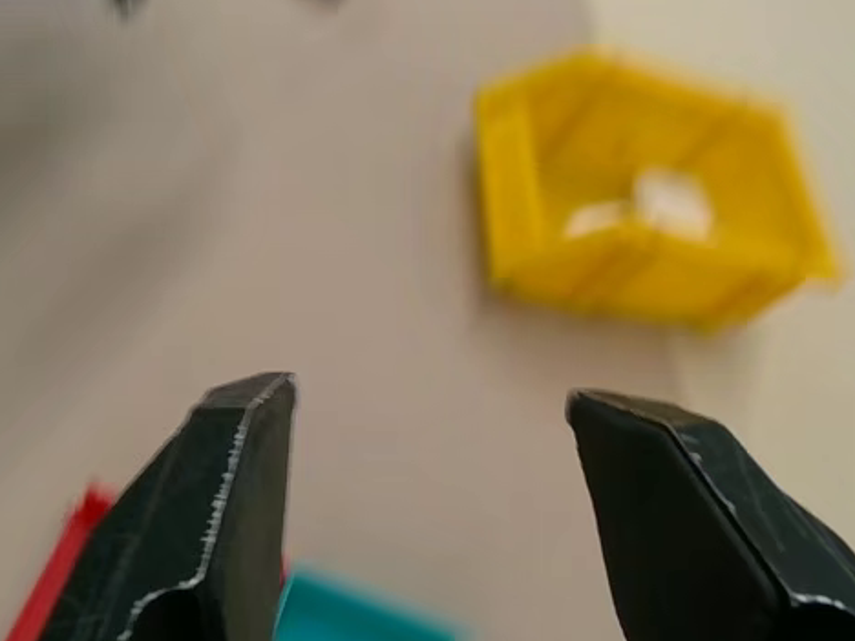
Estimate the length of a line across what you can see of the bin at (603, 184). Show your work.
Physical size ~ 18.6 cm
Opposite edges: (480, 168), (819, 213)
Apparent size = sqrt((819 - 480)**2 + (213 - 168)**2) = 342 px
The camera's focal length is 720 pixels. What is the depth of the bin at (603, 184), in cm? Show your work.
Depth = focal length * physical size / apparent size = 720 * 18.6 / 342 = 39.2 cm
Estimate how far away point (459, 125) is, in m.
0.418
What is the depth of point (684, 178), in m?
0.445
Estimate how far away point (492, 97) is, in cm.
39.0
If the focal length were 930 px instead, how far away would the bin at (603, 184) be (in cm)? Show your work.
Depth = focal length * physical size / apparent size = 930 * 18.6 / 342 = 50.6 cm
